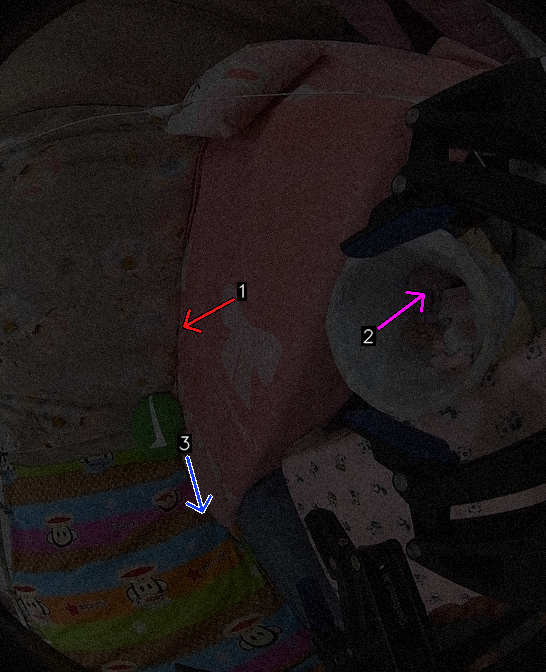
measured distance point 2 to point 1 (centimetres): 84.5
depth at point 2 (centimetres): 40.3
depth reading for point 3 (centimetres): 96.9
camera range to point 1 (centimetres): 98.5
